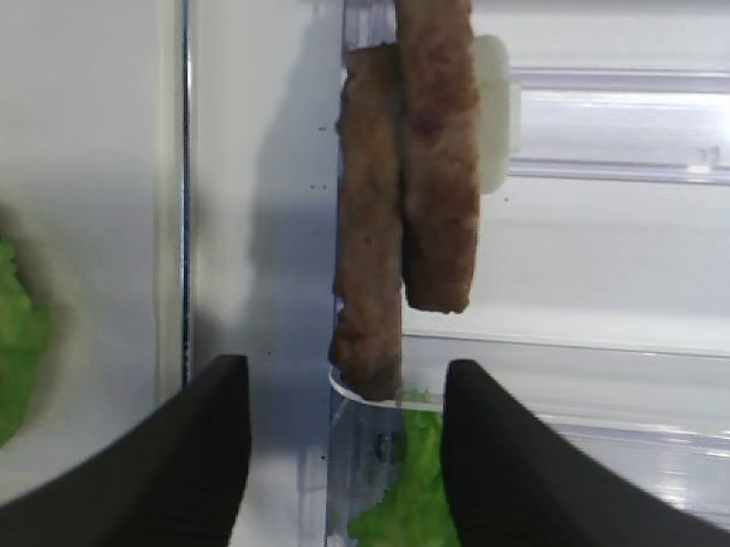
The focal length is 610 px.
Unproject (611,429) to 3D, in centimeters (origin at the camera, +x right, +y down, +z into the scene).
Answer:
(8.6, 5.4, 21.8)

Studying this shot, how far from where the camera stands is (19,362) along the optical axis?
21.8 cm

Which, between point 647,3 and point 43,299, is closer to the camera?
point 647,3

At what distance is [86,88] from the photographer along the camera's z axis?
0.217 meters

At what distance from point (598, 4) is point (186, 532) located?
19.1 cm

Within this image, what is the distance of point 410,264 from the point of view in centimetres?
13.3

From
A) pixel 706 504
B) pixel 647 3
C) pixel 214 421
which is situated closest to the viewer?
pixel 214 421

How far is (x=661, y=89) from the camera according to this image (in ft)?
0.647

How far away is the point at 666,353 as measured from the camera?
211 mm

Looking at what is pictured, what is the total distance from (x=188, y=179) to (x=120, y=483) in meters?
0.163

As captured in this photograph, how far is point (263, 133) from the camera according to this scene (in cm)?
21.5

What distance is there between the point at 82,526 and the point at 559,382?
18.4 cm

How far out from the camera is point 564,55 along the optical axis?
0.653 feet

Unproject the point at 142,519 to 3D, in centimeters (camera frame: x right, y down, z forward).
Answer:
(-2.4, 2.6, 6.6)

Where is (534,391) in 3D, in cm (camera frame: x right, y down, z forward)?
(6.0, 4.2, 22.0)

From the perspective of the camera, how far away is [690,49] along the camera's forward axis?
0.637 feet

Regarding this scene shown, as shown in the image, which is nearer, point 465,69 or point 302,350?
point 465,69

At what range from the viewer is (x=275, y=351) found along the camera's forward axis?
0.228 meters

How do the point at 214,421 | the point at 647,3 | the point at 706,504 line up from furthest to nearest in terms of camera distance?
the point at 706,504, the point at 647,3, the point at 214,421

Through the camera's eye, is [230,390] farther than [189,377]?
No

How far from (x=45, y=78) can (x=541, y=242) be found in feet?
0.603

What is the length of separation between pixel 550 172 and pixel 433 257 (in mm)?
95

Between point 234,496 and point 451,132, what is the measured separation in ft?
0.247
